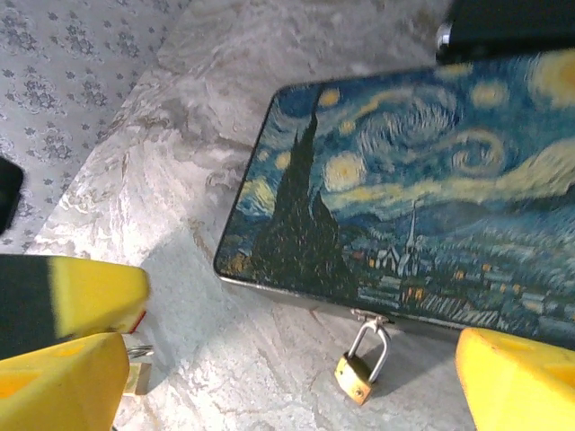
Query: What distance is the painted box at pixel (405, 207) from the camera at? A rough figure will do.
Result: 21 centimetres
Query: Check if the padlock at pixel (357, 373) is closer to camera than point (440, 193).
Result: no
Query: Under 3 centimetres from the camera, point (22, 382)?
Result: no
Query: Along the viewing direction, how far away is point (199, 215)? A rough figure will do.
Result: 41 centimetres
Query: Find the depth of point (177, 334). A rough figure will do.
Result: 36 centimetres
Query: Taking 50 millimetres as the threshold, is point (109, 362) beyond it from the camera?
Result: yes
